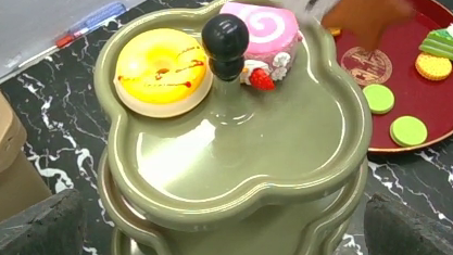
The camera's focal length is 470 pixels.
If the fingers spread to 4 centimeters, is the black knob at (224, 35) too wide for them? No
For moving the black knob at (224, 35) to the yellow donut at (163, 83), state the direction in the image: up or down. Down
